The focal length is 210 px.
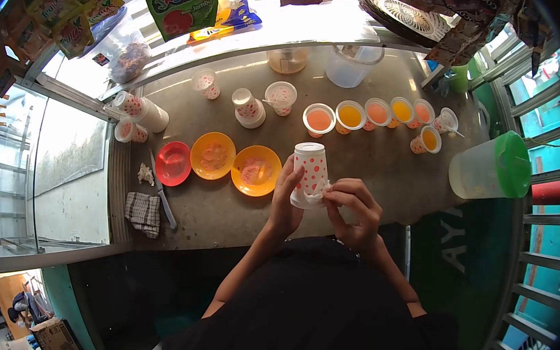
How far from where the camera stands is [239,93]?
0.43 meters

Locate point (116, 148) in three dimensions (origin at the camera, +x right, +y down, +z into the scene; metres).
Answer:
(-0.479, -0.086, 0.479)

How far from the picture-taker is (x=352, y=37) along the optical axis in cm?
40.5

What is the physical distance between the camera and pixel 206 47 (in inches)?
15.18

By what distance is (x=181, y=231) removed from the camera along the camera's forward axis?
0.52m

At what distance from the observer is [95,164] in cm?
45.1

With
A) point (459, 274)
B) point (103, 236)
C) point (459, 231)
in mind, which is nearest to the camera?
point (103, 236)

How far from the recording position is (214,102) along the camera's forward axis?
0.56 meters

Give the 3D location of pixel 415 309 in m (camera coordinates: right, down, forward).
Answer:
(0.241, 0.227, 0.254)

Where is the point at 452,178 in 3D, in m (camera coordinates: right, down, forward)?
(0.519, 0.002, 0.477)

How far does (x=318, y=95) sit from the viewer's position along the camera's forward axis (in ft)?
1.79

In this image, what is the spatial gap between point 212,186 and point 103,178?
0.34 metres

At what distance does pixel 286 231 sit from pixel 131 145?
0.59 m

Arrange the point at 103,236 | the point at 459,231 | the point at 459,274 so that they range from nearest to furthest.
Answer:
the point at 103,236, the point at 459,274, the point at 459,231

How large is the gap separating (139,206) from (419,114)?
2.742 feet

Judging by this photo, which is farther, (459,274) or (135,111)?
(459,274)

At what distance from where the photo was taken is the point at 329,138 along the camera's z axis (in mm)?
520

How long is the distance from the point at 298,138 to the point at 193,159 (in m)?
0.28

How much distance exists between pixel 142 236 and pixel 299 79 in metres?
0.65

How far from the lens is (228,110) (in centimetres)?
55.3

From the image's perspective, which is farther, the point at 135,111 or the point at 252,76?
the point at 252,76

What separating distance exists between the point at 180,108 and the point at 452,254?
1417 millimetres
